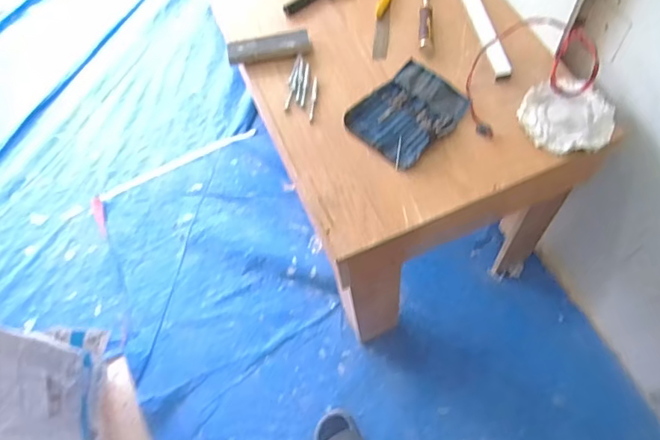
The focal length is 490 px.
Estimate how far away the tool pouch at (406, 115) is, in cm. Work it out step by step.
Opposite edges: (370, 147), (445, 80)
Actual size ~ 19.9 cm
Size in the image = sqrt((445 - 370)**2 + (147 - 80)**2) = 101 px
Depth = focal length * actual size / size in the image = 490 * 19.9 / 101 = 96.5 cm
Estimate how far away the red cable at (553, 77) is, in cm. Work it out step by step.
Opposite edges: (469, 107), (596, 45)
Actual size ~ 28.2 cm
Size in the image = sqrt((596 - 469)**2 + (107 - 45)**2) = 141 px
Depth = focal length * actual size / size in the image = 490 * 28.2 / 141 = 98.0 cm
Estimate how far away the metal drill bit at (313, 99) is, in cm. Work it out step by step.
Opposite edges: (316, 77), (308, 121)
Actual size ~ 9.0 cm
Size in the image = sqrt((316 - 308)**2 + (121 - 77)**2) = 45 px
Depth = focal length * actual size / size in the image = 490 * 9.0 / 45 = 98.0 cm
